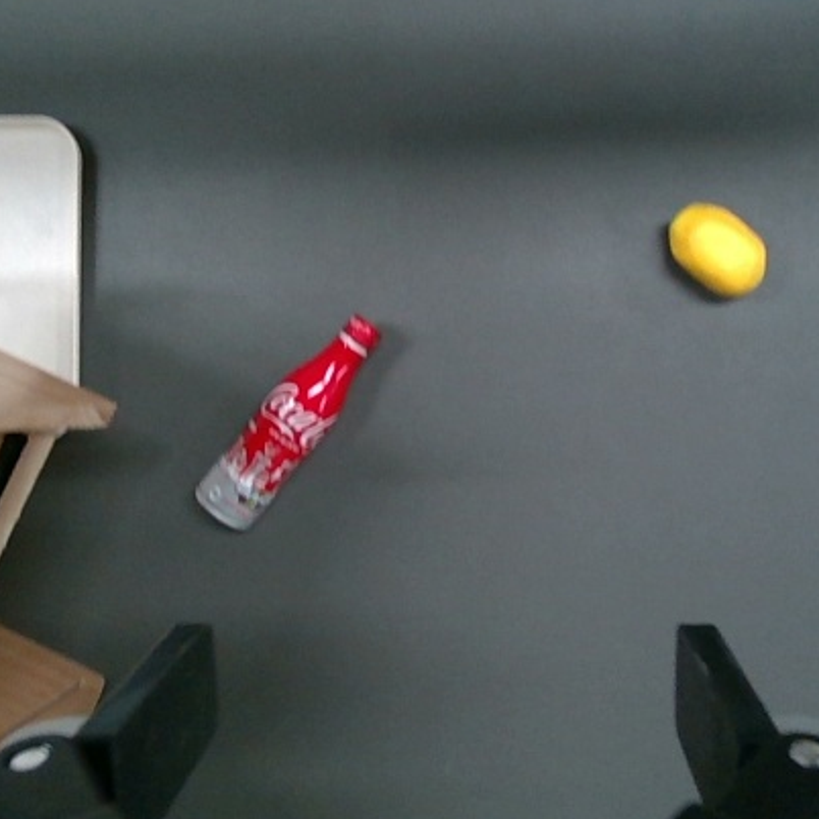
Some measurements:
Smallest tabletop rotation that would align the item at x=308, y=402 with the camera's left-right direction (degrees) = 51 degrees
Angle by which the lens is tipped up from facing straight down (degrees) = 7 degrees
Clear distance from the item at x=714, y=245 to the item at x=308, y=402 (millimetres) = 239 mm
